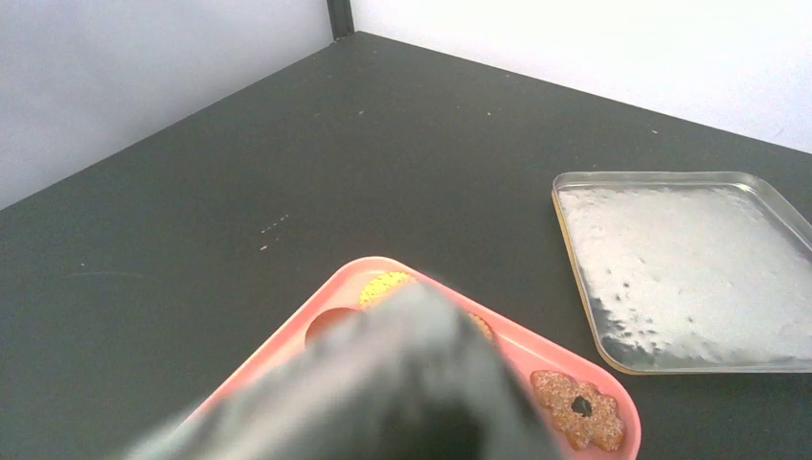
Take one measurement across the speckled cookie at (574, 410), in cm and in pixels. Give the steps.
Real size ≈ 3.5 cm
Endpoints: (555, 429), (598, 390)
Size in pixels = √((598 - 555)² + (429 - 390)²) = 58 px
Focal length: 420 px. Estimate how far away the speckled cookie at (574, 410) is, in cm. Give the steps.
Depth = focal length · real size / size in pixels = 420 · 3.5 / 58 = 25.3 cm
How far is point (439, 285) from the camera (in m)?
0.319
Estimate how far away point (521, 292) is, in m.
0.308
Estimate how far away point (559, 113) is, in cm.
47.5
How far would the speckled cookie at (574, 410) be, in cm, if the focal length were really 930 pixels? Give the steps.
Depth = focal length · real size / size in pixels = 930 · 3.5 / 58 = 56.1 cm
